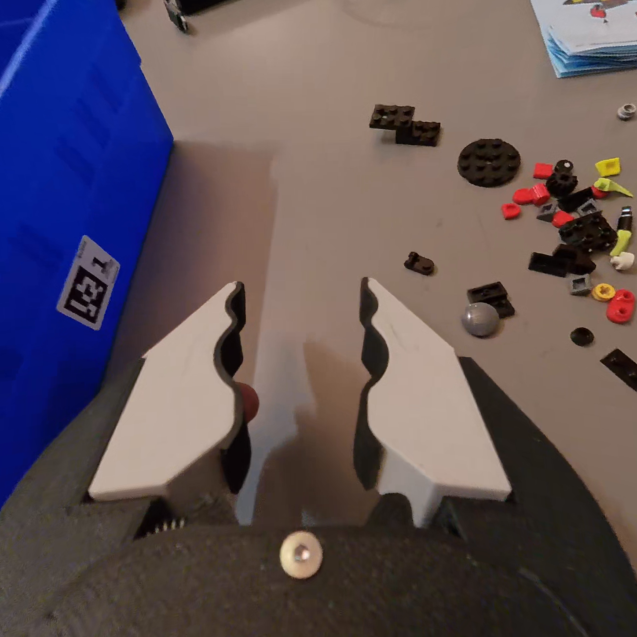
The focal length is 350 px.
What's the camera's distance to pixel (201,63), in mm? The depth is 278mm.
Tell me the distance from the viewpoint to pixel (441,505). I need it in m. The camera is 0.064m from pixel (441,505).
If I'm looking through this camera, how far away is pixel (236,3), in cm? Maybe 30.1cm.
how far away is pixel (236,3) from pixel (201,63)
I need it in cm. 7.6cm or so.
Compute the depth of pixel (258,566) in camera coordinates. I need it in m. I'd estimate 0.049m.
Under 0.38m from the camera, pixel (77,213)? yes
